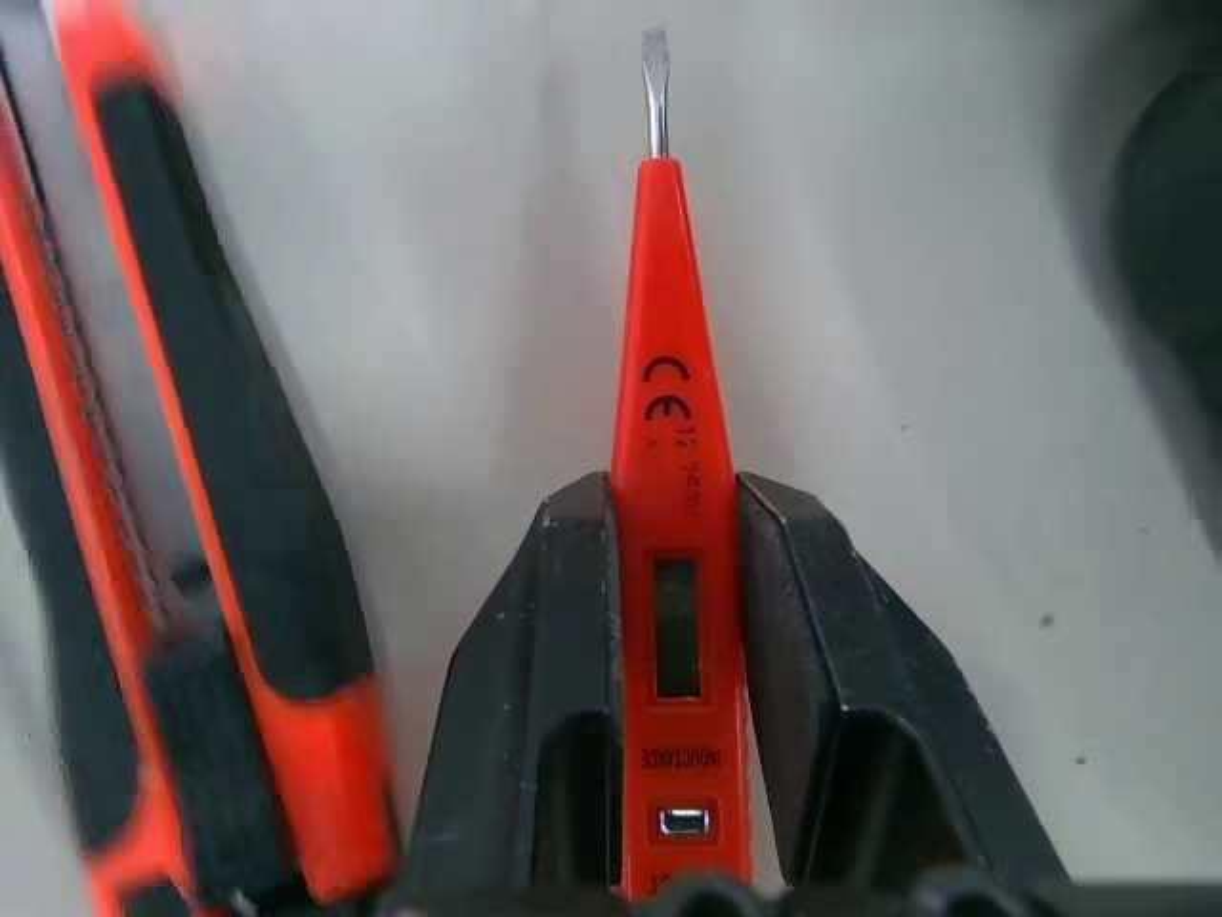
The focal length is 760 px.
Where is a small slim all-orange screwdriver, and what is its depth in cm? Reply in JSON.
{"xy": [661, 438], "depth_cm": 8.9}
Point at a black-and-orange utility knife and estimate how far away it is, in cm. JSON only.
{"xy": [182, 478], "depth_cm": 9.4}
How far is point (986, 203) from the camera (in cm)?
10.7
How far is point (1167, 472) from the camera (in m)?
0.107
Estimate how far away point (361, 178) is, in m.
0.104
